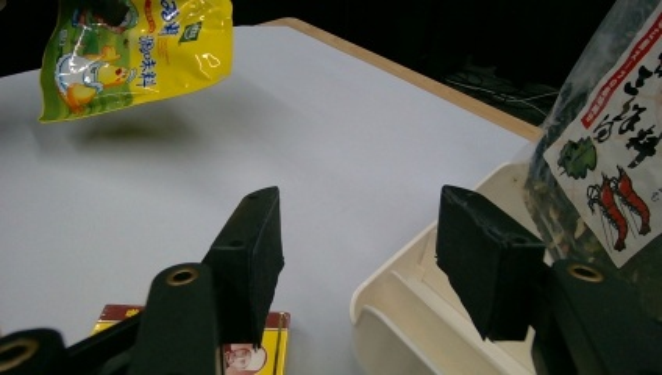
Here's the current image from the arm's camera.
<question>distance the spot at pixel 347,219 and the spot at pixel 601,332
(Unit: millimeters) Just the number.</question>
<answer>261</answer>
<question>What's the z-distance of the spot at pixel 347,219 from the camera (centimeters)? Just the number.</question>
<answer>31.2</answer>
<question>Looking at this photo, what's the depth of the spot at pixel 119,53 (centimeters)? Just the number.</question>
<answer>33.5</answer>
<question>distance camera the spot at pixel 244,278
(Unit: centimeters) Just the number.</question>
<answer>7.0</answer>
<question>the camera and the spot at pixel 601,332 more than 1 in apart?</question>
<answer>yes</answer>
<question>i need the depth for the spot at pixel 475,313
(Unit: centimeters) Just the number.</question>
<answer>7.9</answer>
